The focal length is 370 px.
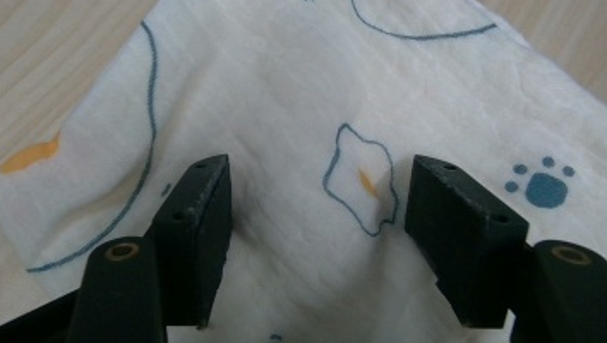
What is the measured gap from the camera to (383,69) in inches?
4.51

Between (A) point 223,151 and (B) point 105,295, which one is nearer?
(B) point 105,295

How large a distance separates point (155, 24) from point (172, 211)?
2.58 inches

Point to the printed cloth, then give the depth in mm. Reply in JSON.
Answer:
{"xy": [302, 84], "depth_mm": 97}

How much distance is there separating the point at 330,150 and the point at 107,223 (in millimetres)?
59

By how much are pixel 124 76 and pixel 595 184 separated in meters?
0.13

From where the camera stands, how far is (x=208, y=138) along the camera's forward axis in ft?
0.31

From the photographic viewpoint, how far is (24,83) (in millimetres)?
120

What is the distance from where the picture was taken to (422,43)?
0.12 metres

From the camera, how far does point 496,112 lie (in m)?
0.11

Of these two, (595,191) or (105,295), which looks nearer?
(105,295)

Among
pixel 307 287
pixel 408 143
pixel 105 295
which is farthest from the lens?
pixel 408 143

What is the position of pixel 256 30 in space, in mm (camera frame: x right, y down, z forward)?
(-15, -46, 118)

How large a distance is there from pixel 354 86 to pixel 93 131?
74 millimetres

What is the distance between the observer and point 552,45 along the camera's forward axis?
0.432 feet

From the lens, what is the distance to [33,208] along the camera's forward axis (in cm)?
9.6

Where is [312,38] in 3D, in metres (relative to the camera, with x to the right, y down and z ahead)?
(0.003, -0.042, 0.116)

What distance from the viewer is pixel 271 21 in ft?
0.39
